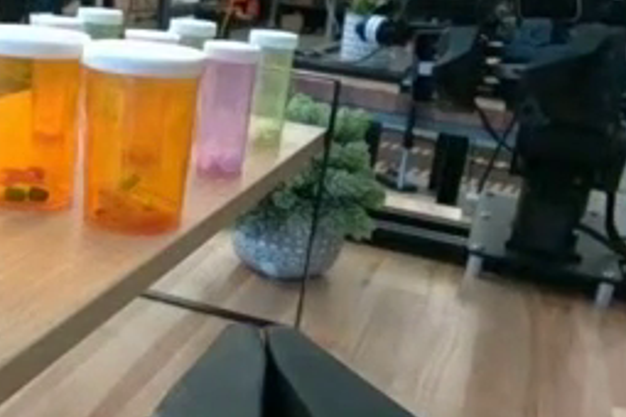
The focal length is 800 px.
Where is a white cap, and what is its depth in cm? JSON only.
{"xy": [18, 40], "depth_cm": 28.7}
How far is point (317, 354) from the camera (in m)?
0.095
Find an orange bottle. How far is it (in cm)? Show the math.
Position in the image: (143, 74)
Edges: (87, 136), (192, 136)
Apparent size = 192 - 87 = 105 px
Actual size ~ 3.9 cm
Distance from the camera = focal length * actual size / apparent size = 800 * 3.9 / 105 = 29.7 cm
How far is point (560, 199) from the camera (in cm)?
69.0
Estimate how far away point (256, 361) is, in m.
0.093
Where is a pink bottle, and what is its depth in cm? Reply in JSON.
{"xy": [231, 57], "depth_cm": 36.7}
